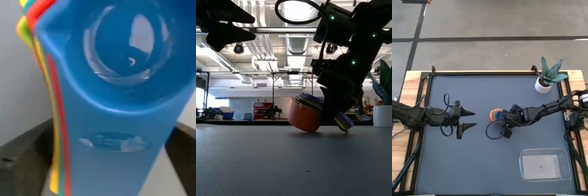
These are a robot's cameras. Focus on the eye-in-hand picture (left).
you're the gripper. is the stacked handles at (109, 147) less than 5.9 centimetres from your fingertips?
yep
